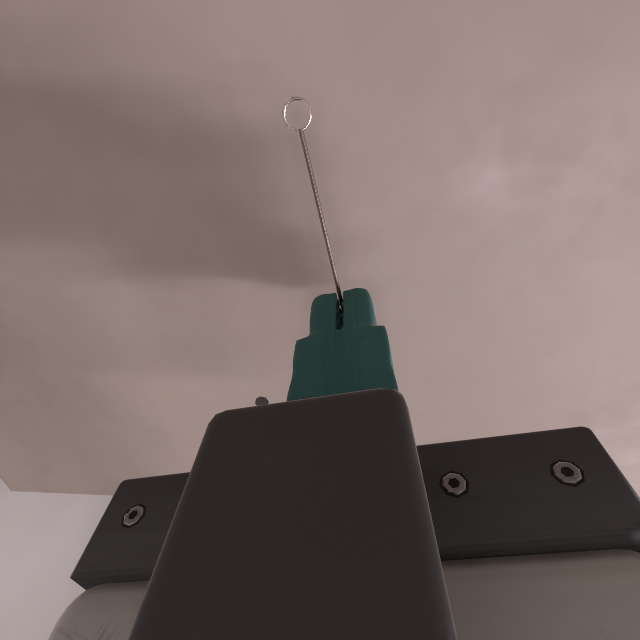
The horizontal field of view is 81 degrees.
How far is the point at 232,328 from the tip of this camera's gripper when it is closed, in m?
0.08

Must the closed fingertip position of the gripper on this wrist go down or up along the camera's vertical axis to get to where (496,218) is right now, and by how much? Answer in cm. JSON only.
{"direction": "up", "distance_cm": 4.7}

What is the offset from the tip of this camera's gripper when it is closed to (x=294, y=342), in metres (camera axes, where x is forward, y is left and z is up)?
(0.058, 0.026, -0.014)

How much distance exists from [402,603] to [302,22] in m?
0.17

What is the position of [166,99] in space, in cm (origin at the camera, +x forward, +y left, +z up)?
(15.0, 6.2, 8.9)

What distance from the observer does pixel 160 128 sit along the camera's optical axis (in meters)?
0.16

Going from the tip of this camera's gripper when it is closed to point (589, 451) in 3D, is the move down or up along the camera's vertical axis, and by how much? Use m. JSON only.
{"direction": "down", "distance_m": 0.022}

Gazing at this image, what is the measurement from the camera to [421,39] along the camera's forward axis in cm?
13.6

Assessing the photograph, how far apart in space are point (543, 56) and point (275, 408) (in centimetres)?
16.5

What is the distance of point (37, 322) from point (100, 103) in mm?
133

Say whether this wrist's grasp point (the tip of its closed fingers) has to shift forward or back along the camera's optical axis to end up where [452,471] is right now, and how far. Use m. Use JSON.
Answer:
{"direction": "back", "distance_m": 0.093}

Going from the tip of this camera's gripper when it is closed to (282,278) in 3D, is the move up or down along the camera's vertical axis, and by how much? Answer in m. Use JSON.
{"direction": "up", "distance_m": 0.021}

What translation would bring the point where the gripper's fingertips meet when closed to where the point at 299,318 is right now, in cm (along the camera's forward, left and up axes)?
(4.8, 2.3, 0.0)

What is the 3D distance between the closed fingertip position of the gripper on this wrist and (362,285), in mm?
41

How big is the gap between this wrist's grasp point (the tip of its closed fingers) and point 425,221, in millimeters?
62

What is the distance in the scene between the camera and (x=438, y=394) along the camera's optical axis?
234 millimetres

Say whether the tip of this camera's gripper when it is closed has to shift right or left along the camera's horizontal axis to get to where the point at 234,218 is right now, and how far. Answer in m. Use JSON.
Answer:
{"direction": "left", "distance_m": 0.052}

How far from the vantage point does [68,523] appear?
47.5cm

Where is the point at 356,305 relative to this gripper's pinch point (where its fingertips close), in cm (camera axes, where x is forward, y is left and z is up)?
(-2.1, -0.2, 0.5)

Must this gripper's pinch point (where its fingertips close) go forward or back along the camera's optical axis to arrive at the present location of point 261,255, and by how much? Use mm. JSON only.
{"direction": "forward", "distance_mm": 28}
